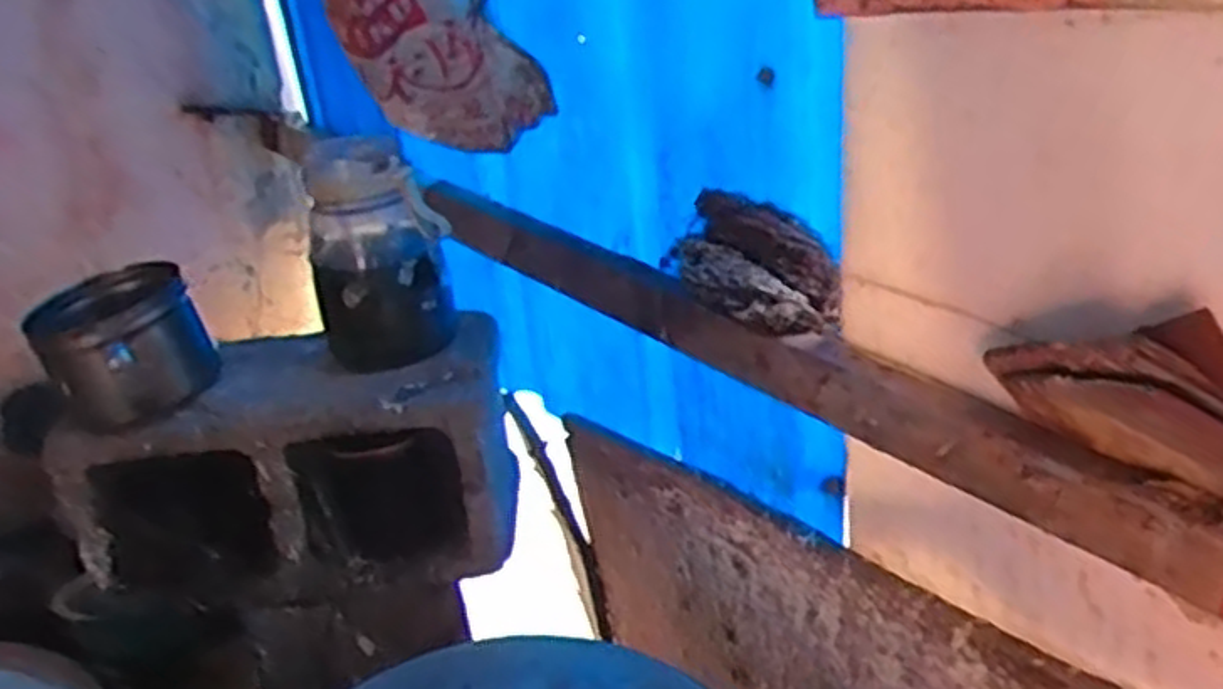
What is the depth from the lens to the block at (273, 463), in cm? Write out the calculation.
Opposite edges: (56, 517), (514, 454)
Real size across the line of sight ≈ 41.9 cm
Size in the image = √((514 - 56)² + (517 - 454)²) = 462 px
Focal length ≈ 1030 px
Depth = focal length · real size / size in the image = 1030 · 41.9 / 462 = 93.4 cm
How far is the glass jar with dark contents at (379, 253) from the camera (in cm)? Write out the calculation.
Opposite edges: (355, 136), (397, 368)
Real size across the line of sight ≈ 20.5 cm
Size in the image = √((397 - 355)² + (368 - 136)²) = 236 px
Depth = focal length · real size / size in the image = 1030 · 20.5 / 236 = 89.5 cm
